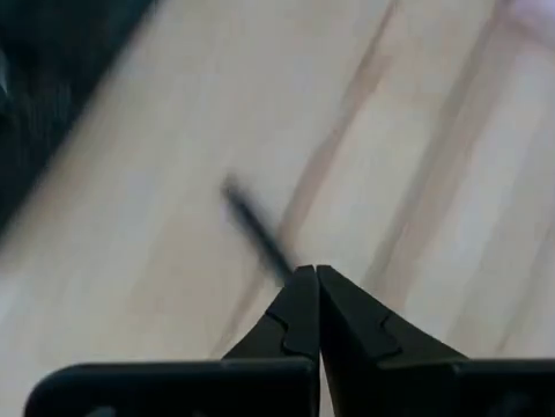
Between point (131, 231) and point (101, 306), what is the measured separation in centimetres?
3.7

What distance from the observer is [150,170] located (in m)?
0.18

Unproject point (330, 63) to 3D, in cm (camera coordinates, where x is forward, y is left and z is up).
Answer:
(18.8, -2.6, 7.3)

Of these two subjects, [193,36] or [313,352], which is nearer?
[313,352]

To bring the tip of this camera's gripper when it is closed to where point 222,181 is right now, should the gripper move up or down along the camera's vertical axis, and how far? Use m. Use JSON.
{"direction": "up", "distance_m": 0.033}

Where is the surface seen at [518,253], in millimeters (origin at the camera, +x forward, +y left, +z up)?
(175, -114, -21)

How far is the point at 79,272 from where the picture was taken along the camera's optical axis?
175mm

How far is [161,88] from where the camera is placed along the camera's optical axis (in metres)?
0.19

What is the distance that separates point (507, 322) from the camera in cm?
17.1

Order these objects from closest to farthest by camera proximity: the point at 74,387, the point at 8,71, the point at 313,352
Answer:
the point at 74,387 < the point at 313,352 < the point at 8,71

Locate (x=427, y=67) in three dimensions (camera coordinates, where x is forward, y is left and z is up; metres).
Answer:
(0.188, -0.075, 0.071)

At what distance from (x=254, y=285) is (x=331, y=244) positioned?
0.132 feet

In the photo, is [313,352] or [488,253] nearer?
[313,352]

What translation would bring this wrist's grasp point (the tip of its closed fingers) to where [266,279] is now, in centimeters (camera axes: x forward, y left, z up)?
(6.5, 1.5, -1.3)

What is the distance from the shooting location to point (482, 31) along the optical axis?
0.624ft

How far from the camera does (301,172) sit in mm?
181

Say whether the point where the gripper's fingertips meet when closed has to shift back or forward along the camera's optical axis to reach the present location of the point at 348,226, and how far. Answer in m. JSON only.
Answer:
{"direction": "forward", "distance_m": 0.068}

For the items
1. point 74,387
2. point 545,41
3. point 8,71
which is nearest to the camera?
point 74,387

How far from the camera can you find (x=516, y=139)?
0.18 m

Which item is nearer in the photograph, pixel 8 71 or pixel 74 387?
pixel 74 387

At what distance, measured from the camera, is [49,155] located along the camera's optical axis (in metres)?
0.18

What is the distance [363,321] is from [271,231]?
0.11m

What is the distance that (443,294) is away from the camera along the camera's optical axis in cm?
17.3

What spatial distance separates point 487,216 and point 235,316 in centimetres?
12.9

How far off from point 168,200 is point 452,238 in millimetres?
136

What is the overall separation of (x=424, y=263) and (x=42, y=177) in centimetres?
18.8

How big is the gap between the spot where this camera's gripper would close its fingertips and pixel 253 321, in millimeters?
73
